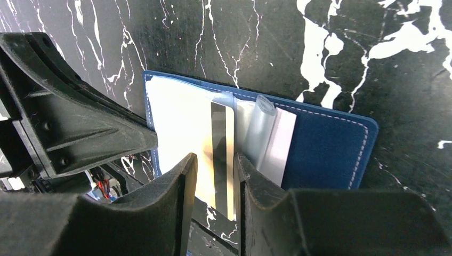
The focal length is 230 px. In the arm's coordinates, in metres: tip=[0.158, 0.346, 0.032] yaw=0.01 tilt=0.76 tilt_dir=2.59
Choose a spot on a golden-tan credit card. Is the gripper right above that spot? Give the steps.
Golden-tan credit card: at (229, 154)
Where the gripper would land: (221, 152)
Error right in the picture ≈ 0.007 m
Error up in the picture ≈ 0.001 m
Picture right, in the arm's axes = (cos(yaw), sin(yaw)) = (cos(0.01), sin(0.01)) = (1.000, 0.010)
Picture up, in the arm's axes = (-sin(yaw), cos(yaw)) = (-0.010, 1.000)
Move = error right × picture right + error up × picture up = 0.007 × (1.000, 0.010) + 0.001 × (-0.010, 1.000) = (0.007, 0.001) m
New position = tip + move = (0.158, 0.346) + (0.007, 0.001) = (0.165, 0.347) m
Distance to move = √(0.007² + 0.001²) = 0.007 m
Lined up (within 0.02 m)? 0.007 < 0.02, so yes
